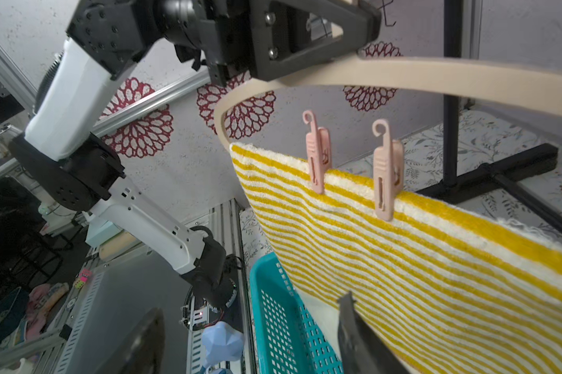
Input: Along the gripper's forward direction, how far do the fingertips have left to the pink clothespin near [382, 187]?
Output: The pink clothespin near [382, 187] lies ahead of the gripper tips, along the gripper axis, by 10 centimeters.
Input: I need to line up with the pink clothespin near [382, 187]. How far sideways?
Output: To line the gripper up with the pink clothespin near [382, 187], it needs to move 9 centimeters to the right.
